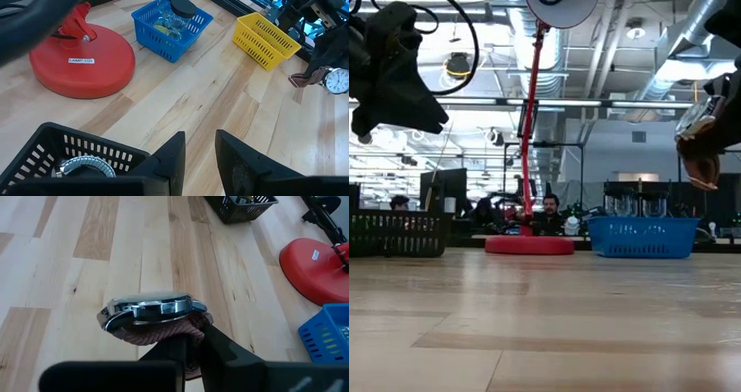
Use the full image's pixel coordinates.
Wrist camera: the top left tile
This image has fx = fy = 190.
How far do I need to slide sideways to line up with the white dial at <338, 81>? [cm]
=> Around 21.8 cm to the right.
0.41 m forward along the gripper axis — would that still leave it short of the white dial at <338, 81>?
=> no
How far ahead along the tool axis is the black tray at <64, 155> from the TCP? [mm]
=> Something like 81 mm.
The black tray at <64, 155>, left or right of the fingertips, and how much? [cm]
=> 14.9 cm to the left.
